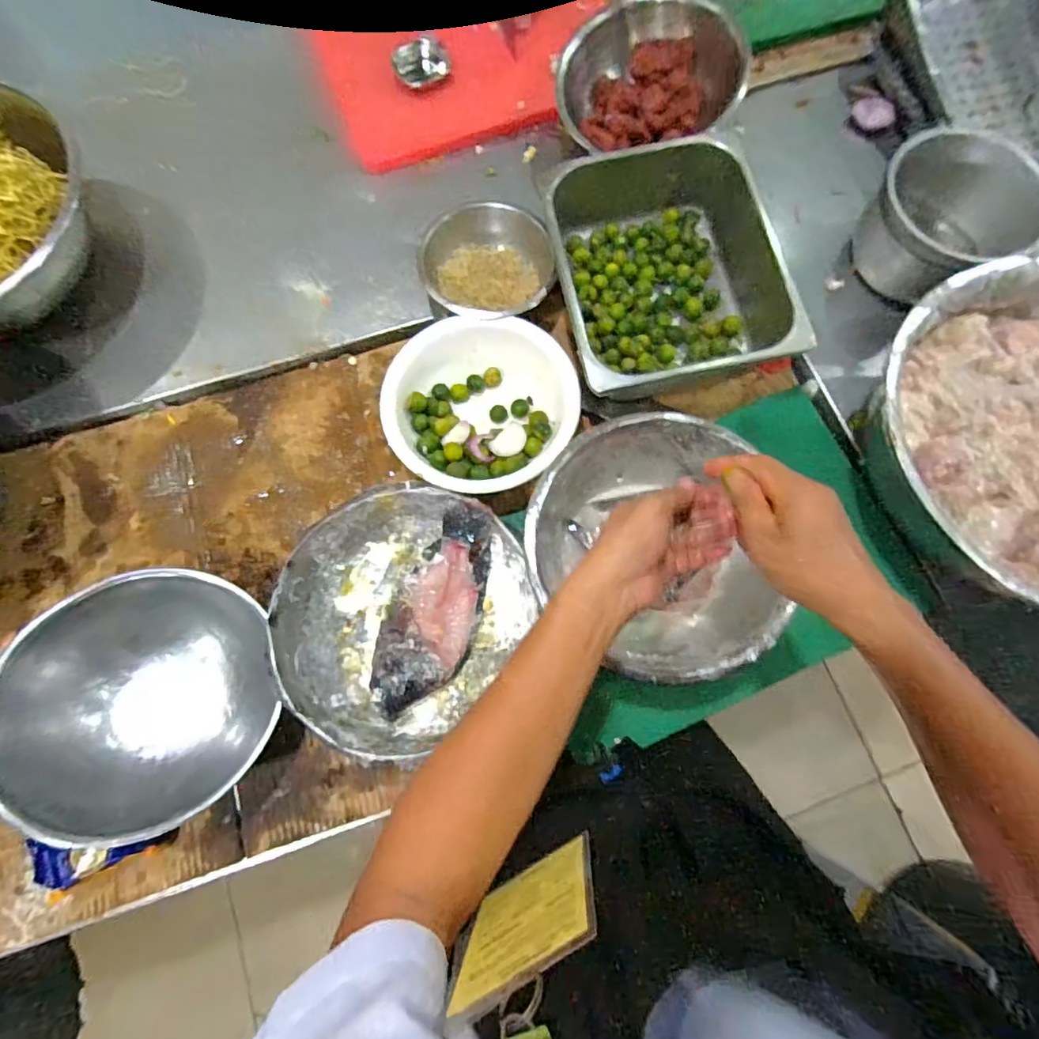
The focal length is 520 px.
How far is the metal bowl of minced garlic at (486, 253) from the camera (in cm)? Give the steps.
Edges: (417, 260), (555, 260)
Physical size ≈ 18.0 cm
Size in the image = 555 − 417 = 138 px
Distance = focal length × physical size ÷ size in the image = 520 × 18.0 ÷ 138 = 67.8 cm
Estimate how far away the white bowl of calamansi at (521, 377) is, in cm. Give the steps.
Edges: (378, 404), (582, 404)
Physical size ≈ 25.5 cm
Size in the image = 582 − 378 = 204 px
Distance = focal length × physical size ÷ size in the image = 520 × 25.5 ÷ 204 = 65.0 cm
